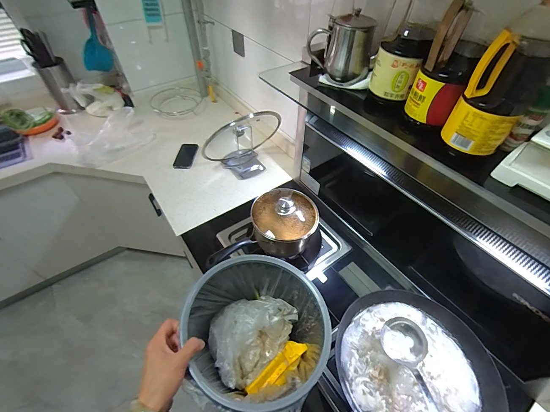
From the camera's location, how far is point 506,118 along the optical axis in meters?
0.393

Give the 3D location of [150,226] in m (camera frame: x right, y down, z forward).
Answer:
(-0.805, 0.132, 1.712)

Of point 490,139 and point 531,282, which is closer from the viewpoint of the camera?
point 490,139

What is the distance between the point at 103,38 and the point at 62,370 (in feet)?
5.559

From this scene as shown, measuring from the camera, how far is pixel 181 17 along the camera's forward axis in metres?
1.350

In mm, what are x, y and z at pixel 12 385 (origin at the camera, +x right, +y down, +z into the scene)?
(-1293, 884, 1306)

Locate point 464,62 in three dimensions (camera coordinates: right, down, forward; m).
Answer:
(0.305, -0.231, 0.427)

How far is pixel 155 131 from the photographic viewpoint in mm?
1295

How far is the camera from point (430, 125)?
506 mm

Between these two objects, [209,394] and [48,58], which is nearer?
[209,394]

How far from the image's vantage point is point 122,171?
1.132 m

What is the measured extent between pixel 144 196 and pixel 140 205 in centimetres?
9.1

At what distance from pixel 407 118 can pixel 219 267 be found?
0.472m

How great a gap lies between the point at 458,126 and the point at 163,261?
5.592ft

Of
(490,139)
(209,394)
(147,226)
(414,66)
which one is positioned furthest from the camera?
(147,226)

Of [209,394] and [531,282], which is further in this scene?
[531,282]

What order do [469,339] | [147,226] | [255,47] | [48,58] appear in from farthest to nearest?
1. [147,226]
2. [48,58]
3. [255,47]
4. [469,339]

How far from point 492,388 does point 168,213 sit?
0.973 m

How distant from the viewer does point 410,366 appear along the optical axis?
1.744 feet

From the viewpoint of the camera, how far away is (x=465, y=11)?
1.320 feet

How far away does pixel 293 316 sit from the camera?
0.550 metres

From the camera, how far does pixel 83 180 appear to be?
4.116 ft

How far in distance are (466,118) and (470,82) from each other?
0.052m
